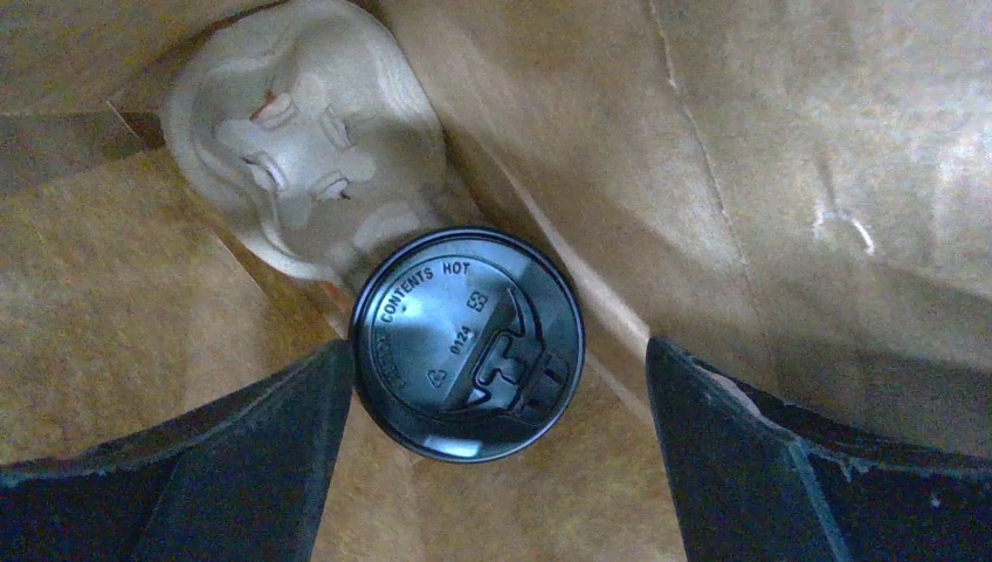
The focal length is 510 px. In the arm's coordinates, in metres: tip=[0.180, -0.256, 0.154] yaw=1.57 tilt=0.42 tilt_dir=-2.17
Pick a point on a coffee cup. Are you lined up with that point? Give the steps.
Coffee cup: pixel (467, 343)
Where the gripper would land: (507, 325)
Gap right in the image ≈ -0.011 m
Gap up in the image ≈ -0.005 m
Image right, in the arm's axes = (cos(yaw), sin(yaw)) = (cos(1.57), sin(1.57)) = (0.001, 1.000)
Image up, in the arm's axes = (-sin(yaw), cos(yaw)) = (-1.000, 0.001)
Move = gap right × image right + gap up × image up = -0.011 × (0.001, 1.000) + (-0.005) × (-1.000, 0.001) = (0.005, -0.011) m
Target = tip + move = (0.180, -0.256) + (0.005, -0.011) = (0.185, -0.267) m
Length of the move = √(0.005² + (-0.011)²) = 0.012 m
Lined up (within 0.02 m)? 0.012 < 0.02, so yes
